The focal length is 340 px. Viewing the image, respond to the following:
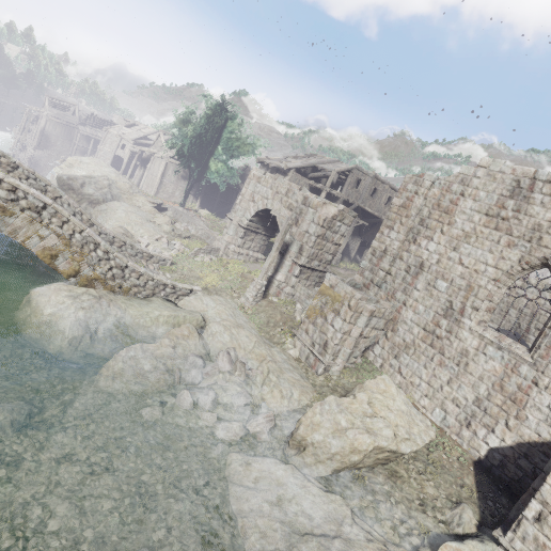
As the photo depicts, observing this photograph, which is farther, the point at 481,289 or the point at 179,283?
the point at 179,283

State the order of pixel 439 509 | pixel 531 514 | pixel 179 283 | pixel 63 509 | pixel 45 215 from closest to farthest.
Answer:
pixel 63 509, pixel 531 514, pixel 439 509, pixel 45 215, pixel 179 283

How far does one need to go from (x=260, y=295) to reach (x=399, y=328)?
6.94 meters

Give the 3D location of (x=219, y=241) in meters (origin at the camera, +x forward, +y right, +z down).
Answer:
(23.19, -3.84, -2.36)

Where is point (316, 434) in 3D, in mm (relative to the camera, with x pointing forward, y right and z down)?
(9793, 1133, 4362)

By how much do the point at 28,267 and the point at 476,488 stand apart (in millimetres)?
18844

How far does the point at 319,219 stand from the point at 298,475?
12.3 meters

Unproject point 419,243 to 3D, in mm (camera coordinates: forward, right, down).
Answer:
(14627, 6139, -1388)

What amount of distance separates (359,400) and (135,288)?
10239 millimetres

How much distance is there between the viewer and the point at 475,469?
11.5 m

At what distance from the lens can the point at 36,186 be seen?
14.1 m

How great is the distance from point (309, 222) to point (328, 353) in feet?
25.1

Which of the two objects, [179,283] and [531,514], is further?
[179,283]

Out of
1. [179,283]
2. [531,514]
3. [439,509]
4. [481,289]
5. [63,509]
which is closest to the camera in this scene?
[63,509]

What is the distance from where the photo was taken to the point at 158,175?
41.9 metres

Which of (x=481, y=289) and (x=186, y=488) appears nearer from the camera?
(x=186, y=488)

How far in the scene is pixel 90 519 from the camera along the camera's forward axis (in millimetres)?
7294

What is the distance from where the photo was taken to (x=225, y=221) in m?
37.3

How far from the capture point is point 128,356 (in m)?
11.3

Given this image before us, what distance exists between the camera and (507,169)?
41.5 feet

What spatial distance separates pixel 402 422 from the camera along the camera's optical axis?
34.3 ft

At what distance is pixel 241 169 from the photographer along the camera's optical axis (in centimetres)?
5186

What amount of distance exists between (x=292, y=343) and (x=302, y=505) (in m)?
7.34
